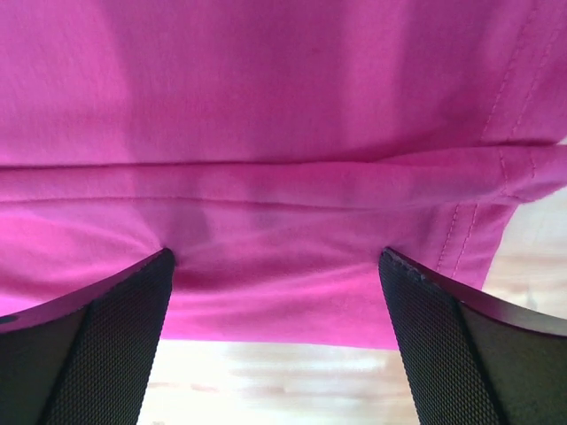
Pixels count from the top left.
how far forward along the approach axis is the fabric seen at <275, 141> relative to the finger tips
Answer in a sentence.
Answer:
In the pointing direction, the distance still to close between the jaws and the fabric seen at <275, 141> is 0.011m.
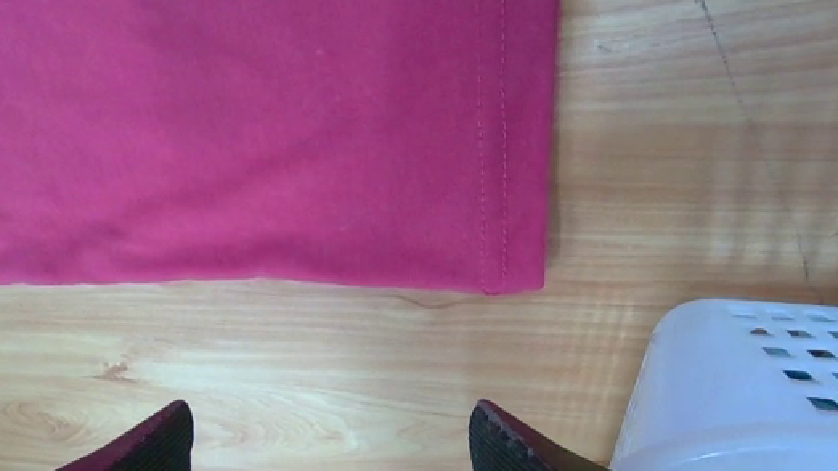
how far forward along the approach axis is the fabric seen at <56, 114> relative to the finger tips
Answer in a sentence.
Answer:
In the pointing direction, the distance still to close between the jaws and the fabric seen at <56, 114> is 0.121m.
